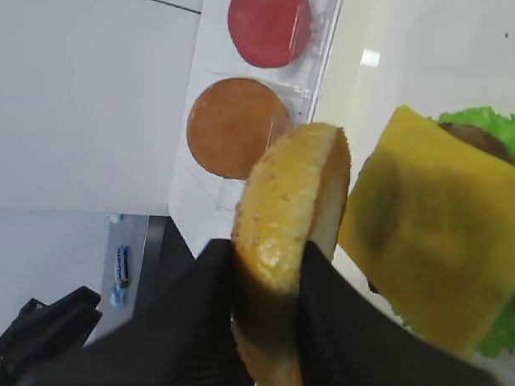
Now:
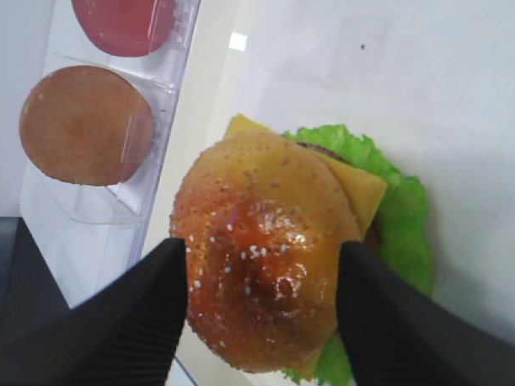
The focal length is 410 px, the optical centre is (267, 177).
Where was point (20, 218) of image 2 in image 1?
[168, 217]
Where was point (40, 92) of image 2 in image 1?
[203, 100]
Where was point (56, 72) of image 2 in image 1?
[215, 84]
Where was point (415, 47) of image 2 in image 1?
out of view
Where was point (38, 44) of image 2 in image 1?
[185, 67]
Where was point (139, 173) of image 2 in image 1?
hidden
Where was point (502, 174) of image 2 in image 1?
out of view
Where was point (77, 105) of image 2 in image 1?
[230, 111]
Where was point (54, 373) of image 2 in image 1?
on the gripper
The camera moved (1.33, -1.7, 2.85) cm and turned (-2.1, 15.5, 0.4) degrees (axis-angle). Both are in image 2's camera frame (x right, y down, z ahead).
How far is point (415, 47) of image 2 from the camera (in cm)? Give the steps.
Match in image 1: out of view, so can't triangulate
Estimated depth ≈ 18.0 cm
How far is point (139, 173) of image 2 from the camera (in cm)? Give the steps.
Match in image 1: hidden, so can't triangulate
Estimated depth ≈ 36.8 cm
